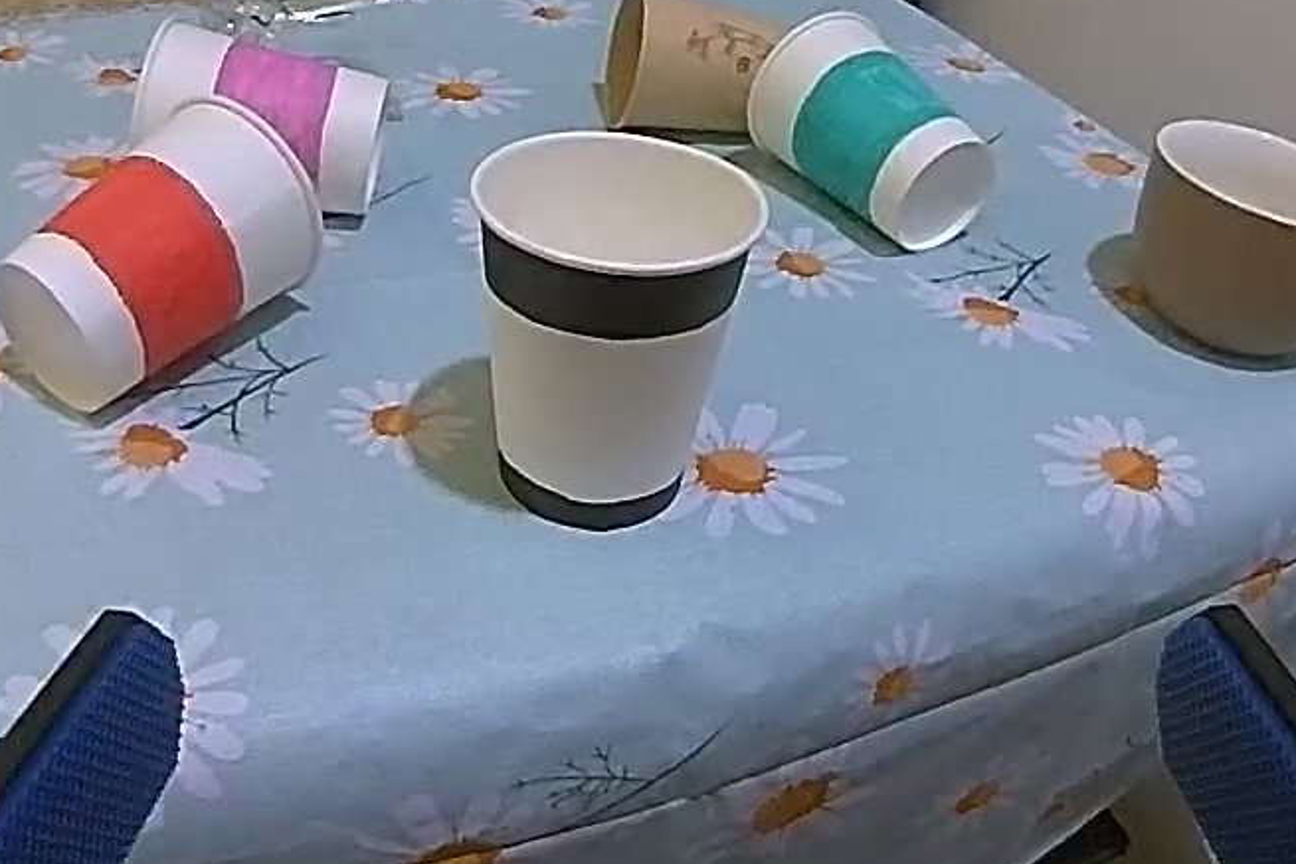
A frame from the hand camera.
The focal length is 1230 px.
Considering only the image's vertical axis, the way the beige mug lies from the teal-banded cup near (841, 107) is down.
toward the teal-banded cup near (841, 107), the camera-relative depth direction for the black-banded cup near (622, 240): farther
Considering only the image's vertical axis, the way the teal-banded cup near (841, 107) lies from the black-banded cup near (622, 240) is up.
